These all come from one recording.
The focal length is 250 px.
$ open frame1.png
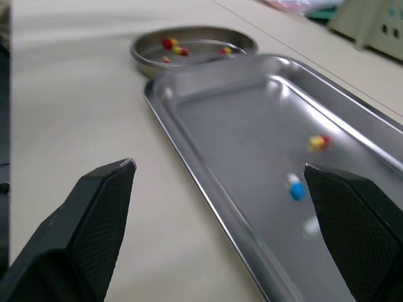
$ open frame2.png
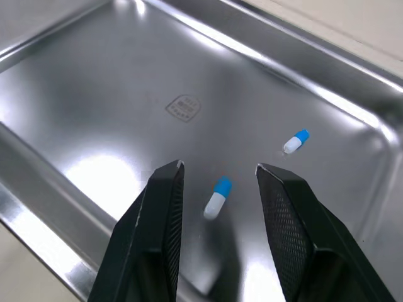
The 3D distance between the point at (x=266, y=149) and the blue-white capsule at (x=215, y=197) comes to 0.05 m.
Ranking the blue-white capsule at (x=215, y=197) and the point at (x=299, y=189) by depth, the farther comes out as the blue-white capsule at (x=215, y=197).
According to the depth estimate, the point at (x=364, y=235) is 0.13 m from the camera.
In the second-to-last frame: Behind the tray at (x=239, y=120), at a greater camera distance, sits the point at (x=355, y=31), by 0.19 m.
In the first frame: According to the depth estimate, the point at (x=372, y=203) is 0.07 m from the camera.
